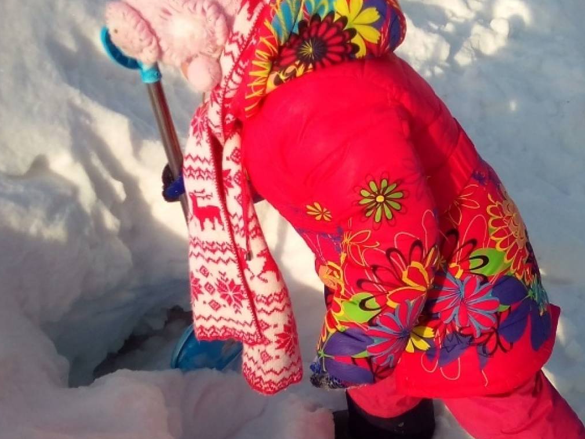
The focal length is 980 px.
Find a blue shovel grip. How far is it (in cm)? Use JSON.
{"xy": [128, 61], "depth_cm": 136.8}
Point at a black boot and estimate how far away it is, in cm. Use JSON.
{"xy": [384, 429], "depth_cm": 157.7}
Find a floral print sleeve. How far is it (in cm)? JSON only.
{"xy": [371, 255], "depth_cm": 122.0}
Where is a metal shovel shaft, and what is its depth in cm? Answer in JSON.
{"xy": [167, 134], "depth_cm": 151.1}
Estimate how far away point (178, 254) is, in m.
1.80
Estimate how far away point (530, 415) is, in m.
1.37
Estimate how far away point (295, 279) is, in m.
1.83
